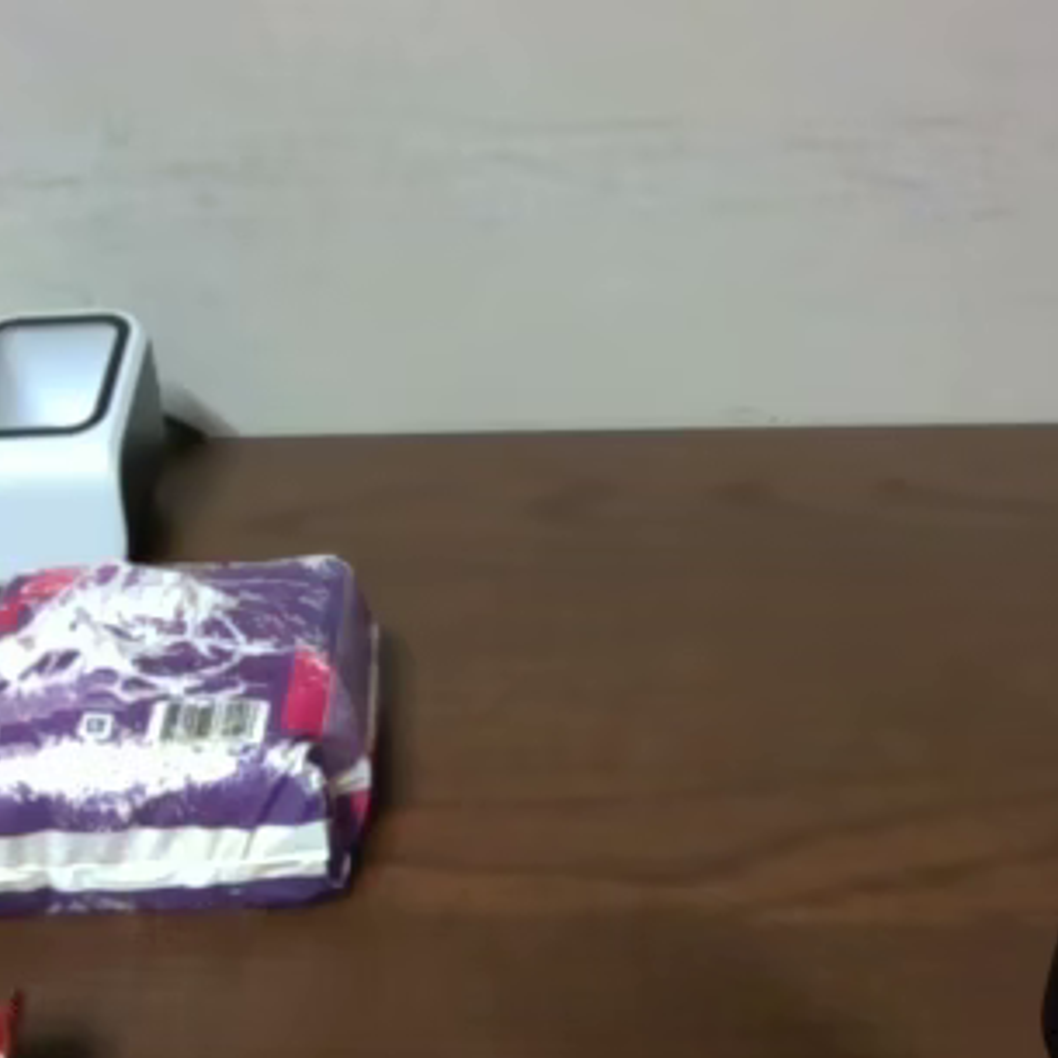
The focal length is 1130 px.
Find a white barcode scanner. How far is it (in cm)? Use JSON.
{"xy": [39, 449], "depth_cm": 47.0}
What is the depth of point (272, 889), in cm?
31.8
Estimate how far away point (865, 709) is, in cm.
39.4
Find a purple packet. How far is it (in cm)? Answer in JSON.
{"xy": [133, 768], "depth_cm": 30.2}
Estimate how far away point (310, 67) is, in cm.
52.6
